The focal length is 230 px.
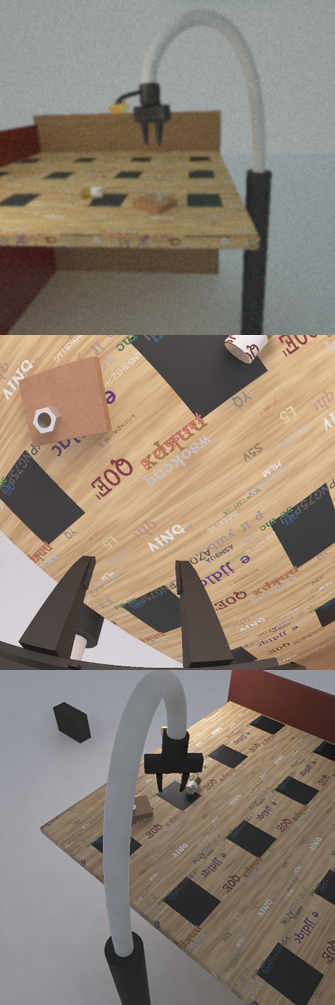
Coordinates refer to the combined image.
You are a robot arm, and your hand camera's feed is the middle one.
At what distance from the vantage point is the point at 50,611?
0.089 metres

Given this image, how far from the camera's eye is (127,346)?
20.3cm

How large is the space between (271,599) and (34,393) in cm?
47.0

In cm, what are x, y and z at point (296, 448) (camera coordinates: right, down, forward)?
(15.6, -6.4, 24.8)

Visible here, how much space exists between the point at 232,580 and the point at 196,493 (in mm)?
164

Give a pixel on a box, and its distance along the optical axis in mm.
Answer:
(69, 399), 209 mm

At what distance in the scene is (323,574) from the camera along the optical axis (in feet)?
1.132

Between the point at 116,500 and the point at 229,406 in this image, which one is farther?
the point at 116,500

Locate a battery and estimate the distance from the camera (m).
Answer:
[249, 340], 0.171 m

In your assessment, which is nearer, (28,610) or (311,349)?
(311,349)

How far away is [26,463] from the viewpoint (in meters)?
0.263

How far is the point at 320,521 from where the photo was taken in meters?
0.295

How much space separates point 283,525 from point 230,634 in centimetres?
26.8

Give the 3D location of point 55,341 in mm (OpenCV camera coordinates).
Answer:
(-120, -179, 196)

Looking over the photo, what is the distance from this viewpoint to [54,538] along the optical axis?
1.039 feet

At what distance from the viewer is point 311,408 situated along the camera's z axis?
0.226 metres

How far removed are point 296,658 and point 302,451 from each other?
1.996 ft

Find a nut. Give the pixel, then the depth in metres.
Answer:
[41, 421], 0.214 metres

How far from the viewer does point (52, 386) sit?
202mm
